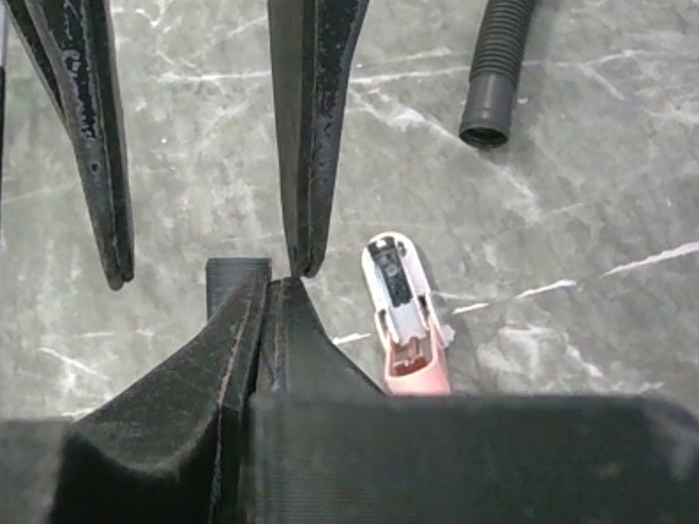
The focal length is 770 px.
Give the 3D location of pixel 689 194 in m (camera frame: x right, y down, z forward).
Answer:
(0.156, -0.032, 0.361)

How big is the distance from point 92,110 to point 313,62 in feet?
0.125

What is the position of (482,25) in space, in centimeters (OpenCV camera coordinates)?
(7.0, -12.5, 39.9)

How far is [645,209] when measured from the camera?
1.196ft

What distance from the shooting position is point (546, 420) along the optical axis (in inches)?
1.37

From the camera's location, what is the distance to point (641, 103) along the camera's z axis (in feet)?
1.255

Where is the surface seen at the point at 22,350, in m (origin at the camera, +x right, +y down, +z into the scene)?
(-0.188, 0.050, 0.431)

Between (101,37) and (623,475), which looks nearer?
(623,475)

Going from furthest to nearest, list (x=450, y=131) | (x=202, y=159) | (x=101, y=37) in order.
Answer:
(x=202, y=159) → (x=450, y=131) → (x=101, y=37)

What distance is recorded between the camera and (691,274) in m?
0.349

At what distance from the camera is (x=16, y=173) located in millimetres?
481

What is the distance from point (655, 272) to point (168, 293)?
246mm

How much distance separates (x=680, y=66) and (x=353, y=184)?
0.570 feet

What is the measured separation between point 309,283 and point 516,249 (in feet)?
0.343

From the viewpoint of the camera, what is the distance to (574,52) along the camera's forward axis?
402 mm

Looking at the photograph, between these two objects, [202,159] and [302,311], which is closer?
[302,311]

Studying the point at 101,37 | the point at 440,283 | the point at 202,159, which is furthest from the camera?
the point at 202,159

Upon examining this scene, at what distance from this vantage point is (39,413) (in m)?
0.414

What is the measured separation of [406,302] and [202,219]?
0.134m

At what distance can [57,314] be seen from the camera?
1.420 feet

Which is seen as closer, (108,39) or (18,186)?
(108,39)

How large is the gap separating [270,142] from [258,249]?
66 millimetres

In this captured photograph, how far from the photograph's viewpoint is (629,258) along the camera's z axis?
1.178 ft
